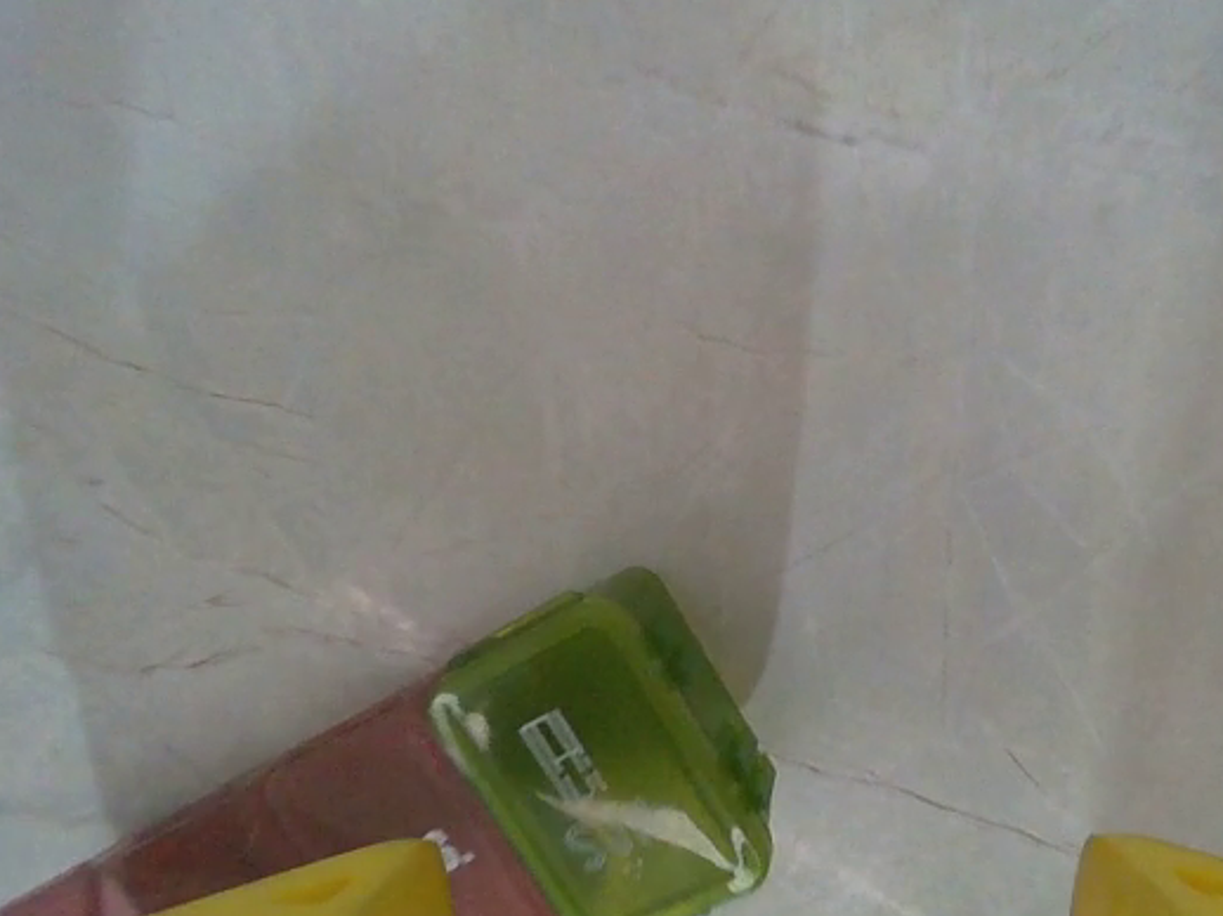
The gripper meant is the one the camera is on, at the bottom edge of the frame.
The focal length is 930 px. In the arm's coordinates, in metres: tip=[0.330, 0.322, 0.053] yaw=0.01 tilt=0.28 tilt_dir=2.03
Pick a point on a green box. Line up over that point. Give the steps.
Green box: at (603, 759)
Going straight down, the gripper lands at: (778, 788)
Gap right in the picture ≈ -0.020 m
Gap up in the picture ≈ 0.006 m
Picture right, in the arm's axes = (cos(yaw), sin(yaw)) = (cos(0.01), sin(0.01)) = (1.000, 0.010)
Picture up, in the arm's axes = (-sin(yaw), cos(yaw)) = (-0.010, 1.000)
Move = gap right · picture right + gap up · picture up = -0.020 · (1.000, 0.010) + 0.006 · (-0.010, 1.000) = (-0.020, 0.006) m
New position = tip + move = (0.330, 0.322) + (-0.020, 0.006) = (0.310, 0.328) m
Distance to move = √((-0.020)² + 0.006²) = 0.021 m
Lined up already (within 0.02 m)? 0.021 ≥ 0.02, so no
